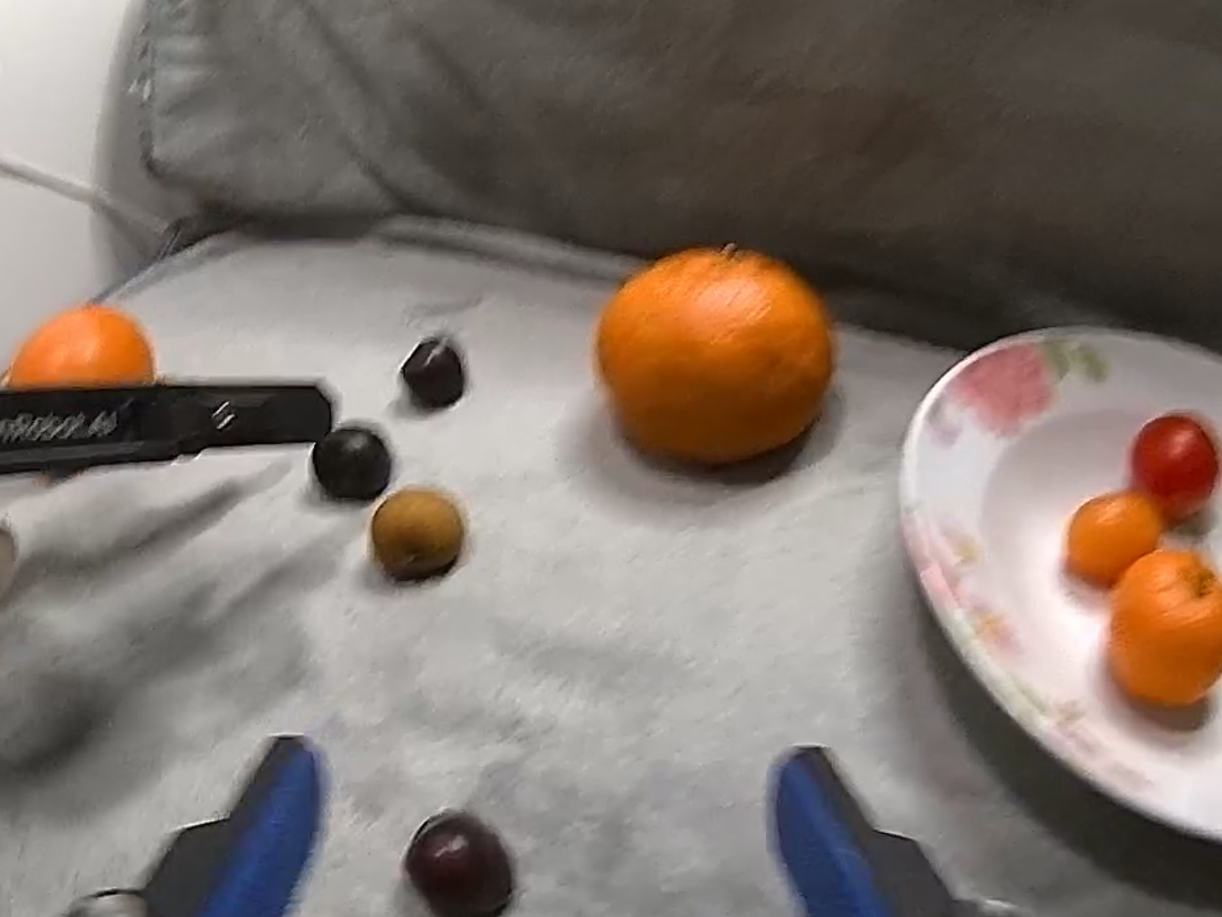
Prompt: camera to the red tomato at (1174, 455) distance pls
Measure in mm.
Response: Approximately 178 millimeters.

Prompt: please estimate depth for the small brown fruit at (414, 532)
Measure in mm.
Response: 221 millimeters from the camera.

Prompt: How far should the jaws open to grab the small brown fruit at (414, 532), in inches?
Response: Something like 1.0 inches.

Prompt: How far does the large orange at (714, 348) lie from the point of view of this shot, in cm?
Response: 21.1 centimeters from the camera.

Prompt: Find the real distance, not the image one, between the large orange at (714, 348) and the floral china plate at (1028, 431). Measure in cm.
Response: Around 10.0 centimeters, point to point.

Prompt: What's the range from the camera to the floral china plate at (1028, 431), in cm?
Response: About 20.8 centimeters.

